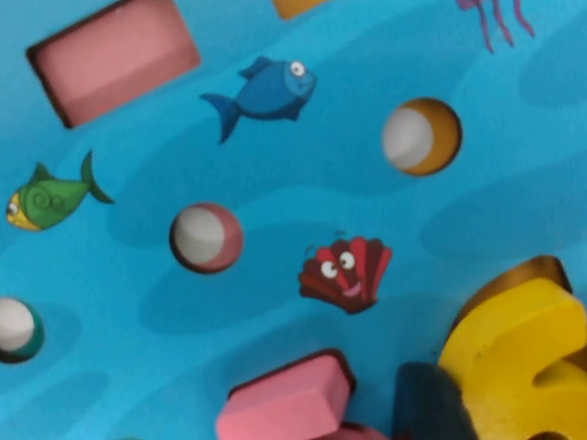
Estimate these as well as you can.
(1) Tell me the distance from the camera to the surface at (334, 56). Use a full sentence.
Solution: The depth of the surface at (334, 56) is 0.113 m.
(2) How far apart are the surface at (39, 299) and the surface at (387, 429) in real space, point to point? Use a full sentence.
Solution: The vector from the surface at (39, 299) to the surface at (387, 429) has a length of 0.065 m.
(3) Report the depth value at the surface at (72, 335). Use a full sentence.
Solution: As far as I can tell, the surface at (72, 335) is 0.122 m from the camera.
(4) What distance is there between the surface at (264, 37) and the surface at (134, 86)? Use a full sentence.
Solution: The vector from the surface at (264, 37) to the surface at (134, 86) has a length of 0.023 m.
